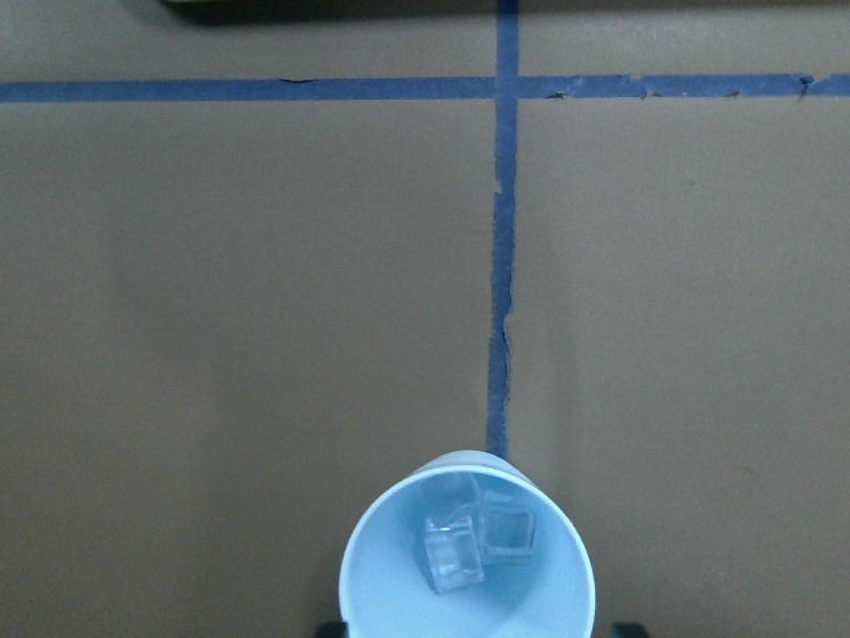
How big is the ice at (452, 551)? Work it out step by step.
Real span ≈ 2.6 cm
Edges: (447, 523), (459, 587)
Span in the image = √((459 - 447)² + (587 - 523)²) = 65 px
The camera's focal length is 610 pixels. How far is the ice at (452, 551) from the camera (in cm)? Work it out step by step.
Distance = focal length · real span / span in the image = 610 · 2.6 / 65 = 24.4 cm
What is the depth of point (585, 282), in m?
0.27
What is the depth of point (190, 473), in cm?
27.9
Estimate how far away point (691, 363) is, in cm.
26.1
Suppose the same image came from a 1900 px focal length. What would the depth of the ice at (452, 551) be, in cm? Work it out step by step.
Distance = focal length · real span / span in the image = 1900 · 2.6 / 65 = 76.0 cm
